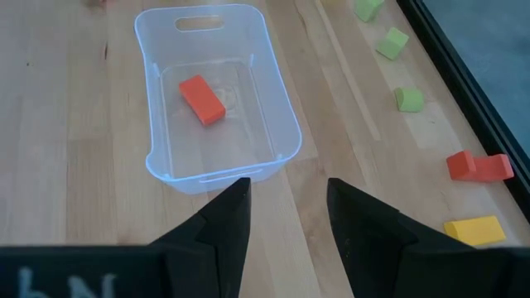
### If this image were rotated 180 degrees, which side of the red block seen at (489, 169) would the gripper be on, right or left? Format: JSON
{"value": "right"}

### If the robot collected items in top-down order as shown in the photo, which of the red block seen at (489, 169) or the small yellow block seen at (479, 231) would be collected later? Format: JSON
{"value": "the small yellow block"}

